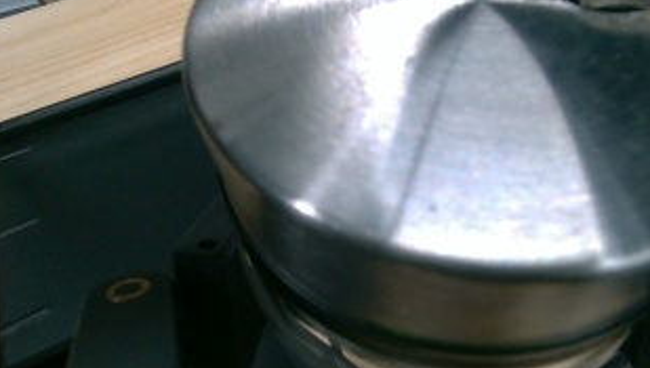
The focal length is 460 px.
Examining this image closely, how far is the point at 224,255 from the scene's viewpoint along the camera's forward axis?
2.99 inches

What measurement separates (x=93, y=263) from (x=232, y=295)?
0.473 ft

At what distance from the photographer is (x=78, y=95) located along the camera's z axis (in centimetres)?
24.3

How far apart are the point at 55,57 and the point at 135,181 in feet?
0.400

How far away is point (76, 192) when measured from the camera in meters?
0.219

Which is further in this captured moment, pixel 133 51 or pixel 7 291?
pixel 133 51

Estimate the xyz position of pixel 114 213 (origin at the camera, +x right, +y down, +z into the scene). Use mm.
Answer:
(-91, 13, 209)

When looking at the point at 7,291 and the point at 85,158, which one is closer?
the point at 7,291

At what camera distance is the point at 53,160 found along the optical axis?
0.230 meters

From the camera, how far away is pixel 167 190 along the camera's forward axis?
0.213 m

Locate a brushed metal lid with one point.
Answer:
(495, 127)

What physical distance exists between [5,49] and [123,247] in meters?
0.181

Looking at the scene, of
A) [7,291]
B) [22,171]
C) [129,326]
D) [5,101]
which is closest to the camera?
[129,326]

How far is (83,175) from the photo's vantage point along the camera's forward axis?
0.223 meters

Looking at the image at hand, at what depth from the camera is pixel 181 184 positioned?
0.213 metres

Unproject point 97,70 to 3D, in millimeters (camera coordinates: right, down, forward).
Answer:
(-128, -65, 270)

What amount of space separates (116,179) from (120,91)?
2.02 inches

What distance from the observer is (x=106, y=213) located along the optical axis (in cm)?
21.0
